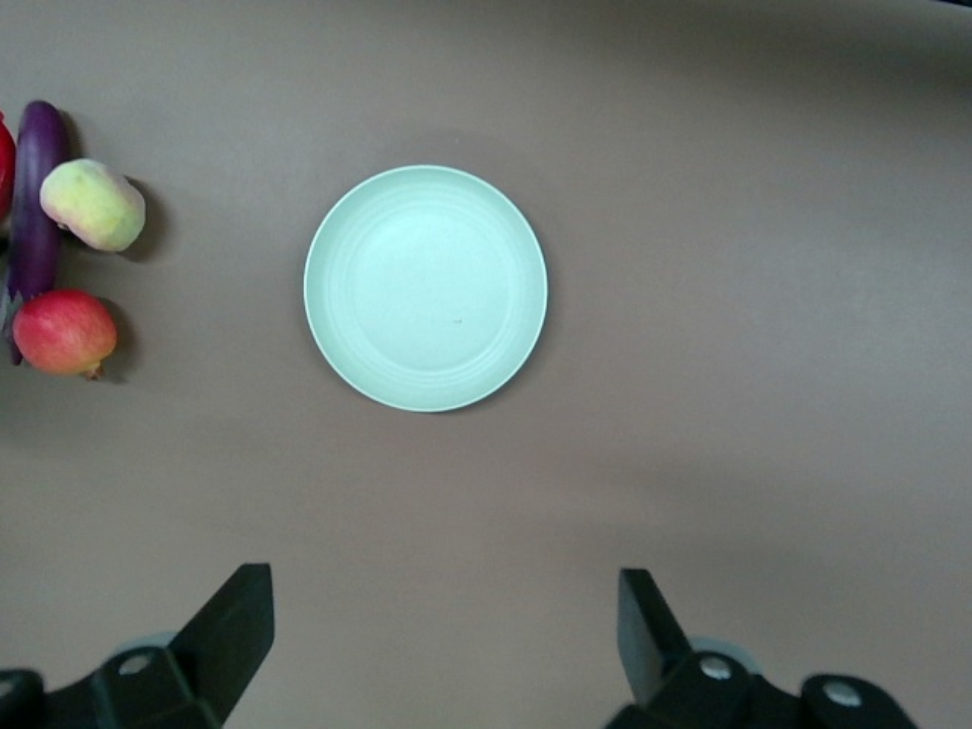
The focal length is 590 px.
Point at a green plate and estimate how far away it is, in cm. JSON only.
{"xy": [424, 290], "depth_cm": 56.4}
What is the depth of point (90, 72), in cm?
55.8
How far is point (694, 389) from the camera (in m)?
0.574
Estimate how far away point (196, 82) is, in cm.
55.6
